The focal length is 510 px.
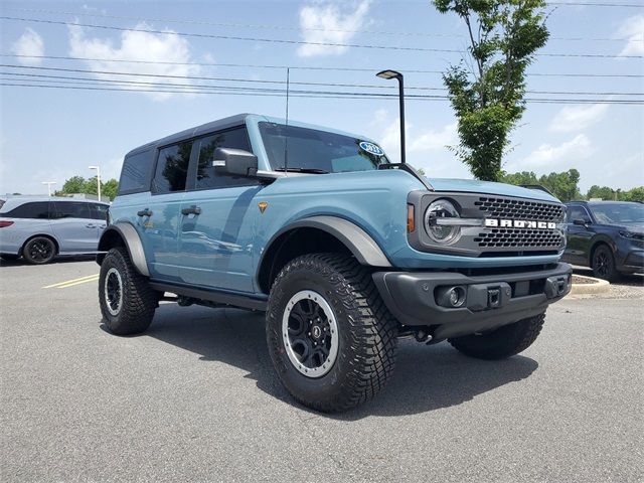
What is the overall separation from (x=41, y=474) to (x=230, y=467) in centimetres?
87

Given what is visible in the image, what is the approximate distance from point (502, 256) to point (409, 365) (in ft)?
4.85

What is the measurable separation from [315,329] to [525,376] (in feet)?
5.81

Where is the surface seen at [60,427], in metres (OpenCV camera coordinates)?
(-1.49, 1.06, 2.93)

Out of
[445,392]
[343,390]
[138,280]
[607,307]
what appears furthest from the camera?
[607,307]

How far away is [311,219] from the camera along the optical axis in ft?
10.6

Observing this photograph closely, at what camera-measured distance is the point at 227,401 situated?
3336mm

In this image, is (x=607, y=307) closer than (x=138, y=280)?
No

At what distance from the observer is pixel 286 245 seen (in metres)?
3.66

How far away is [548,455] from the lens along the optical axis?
8.37 ft

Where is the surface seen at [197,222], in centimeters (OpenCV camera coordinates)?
(-104, -16, 429)

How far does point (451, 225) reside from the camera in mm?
2861

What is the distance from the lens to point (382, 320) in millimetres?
2965

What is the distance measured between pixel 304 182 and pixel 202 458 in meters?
1.81

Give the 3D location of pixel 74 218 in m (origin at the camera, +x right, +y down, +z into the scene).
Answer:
(-6.94, -0.64, 14.41)

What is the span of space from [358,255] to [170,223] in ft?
7.81

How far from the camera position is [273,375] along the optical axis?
3.93 m

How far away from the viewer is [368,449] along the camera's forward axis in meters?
2.64

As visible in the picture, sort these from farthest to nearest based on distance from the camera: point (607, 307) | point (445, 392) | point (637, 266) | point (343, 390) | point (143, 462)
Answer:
point (637, 266), point (607, 307), point (445, 392), point (343, 390), point (143, 462)

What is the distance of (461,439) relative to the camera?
108 inches

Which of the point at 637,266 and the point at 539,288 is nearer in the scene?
the point at 539,288

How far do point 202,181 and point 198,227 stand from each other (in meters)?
0.47

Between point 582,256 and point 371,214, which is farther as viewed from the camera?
point 582,256
